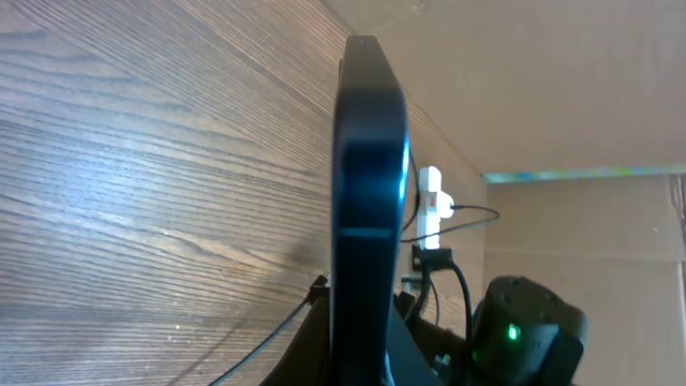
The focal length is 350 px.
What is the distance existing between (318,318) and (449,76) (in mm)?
641

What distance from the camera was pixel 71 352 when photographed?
258 millimetres

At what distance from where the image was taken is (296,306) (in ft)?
1.440

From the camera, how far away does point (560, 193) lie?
0.983 meters

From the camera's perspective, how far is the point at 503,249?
3.382 ft

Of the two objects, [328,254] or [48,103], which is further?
[328,254]

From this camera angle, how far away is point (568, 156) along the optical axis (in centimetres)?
87.0

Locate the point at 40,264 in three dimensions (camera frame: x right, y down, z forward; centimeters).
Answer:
(-21.7, 5.1, 24.6)

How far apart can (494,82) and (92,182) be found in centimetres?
62.5

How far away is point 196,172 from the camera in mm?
343

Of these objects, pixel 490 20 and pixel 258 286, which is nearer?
pixel 258 286

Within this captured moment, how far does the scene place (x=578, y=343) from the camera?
23.2 cm

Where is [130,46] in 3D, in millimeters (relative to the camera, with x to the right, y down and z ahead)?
(-186, -128, 300)

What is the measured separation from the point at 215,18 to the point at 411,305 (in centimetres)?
34.9

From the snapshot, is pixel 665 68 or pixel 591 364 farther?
pixel 591 364

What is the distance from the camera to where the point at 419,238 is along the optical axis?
690 mm

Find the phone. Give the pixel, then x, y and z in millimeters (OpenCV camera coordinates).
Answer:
[369, 214], at (4, 3, 49)

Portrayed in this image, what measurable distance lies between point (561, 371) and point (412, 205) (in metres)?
0.467
